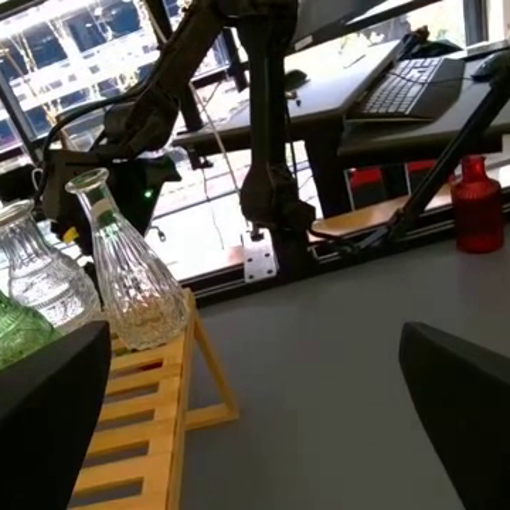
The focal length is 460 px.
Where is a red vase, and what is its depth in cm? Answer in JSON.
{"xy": [476, 190], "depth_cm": 59.0}
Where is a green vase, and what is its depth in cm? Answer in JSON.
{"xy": [3, 330], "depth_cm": 31.4}
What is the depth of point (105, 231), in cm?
36.4
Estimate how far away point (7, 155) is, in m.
3.51
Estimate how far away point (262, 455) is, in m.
0.46
